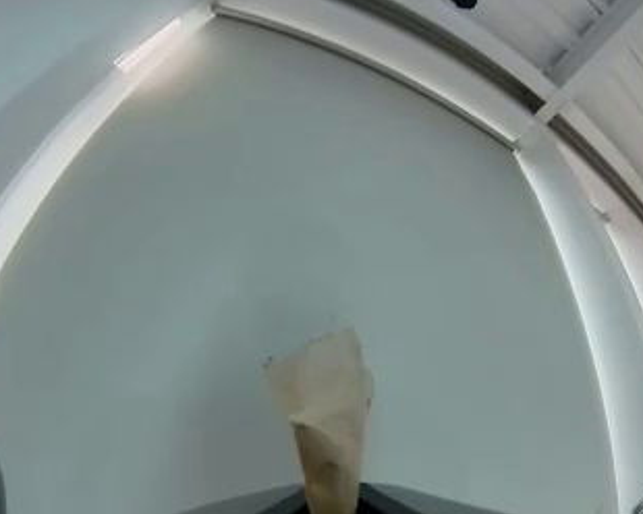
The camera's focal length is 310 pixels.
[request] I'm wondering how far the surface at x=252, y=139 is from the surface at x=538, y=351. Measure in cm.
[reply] 89.6cm
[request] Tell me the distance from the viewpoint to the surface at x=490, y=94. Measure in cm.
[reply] 140.3cm
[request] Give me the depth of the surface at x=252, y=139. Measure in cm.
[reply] 73.5cm
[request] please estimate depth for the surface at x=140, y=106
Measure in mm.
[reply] 680mm
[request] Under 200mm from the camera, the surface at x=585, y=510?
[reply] no
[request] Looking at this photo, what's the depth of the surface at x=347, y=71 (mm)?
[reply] 1236mm
